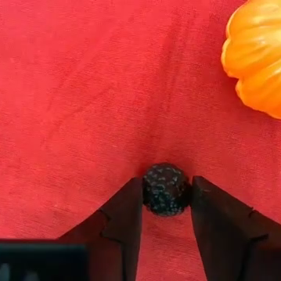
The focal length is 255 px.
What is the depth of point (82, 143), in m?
0.113
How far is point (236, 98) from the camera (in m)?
0.104
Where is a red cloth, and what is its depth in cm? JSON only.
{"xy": [25, 117], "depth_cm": 11.5}
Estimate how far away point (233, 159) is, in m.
0.106
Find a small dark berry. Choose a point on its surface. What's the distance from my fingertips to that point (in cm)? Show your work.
Where the fingertips would meet: at (159, 187), depth: about 11.0 cm
Small dark berry: at (165, 188), depth: about 9.8 cm
Forward = object depth - fingertip depth = 9.8 - 11.0 = -1.2 cm
Right of the fingertips: about 0.1 cm
Down from the fingertips: about -0.2 cm
Straight-line distance = sqrt(forward^2 + right^2 + down^2) = sqrt((-1.2)^2 + 0.1^2 + (-0.2)^2) = 1.2 cm
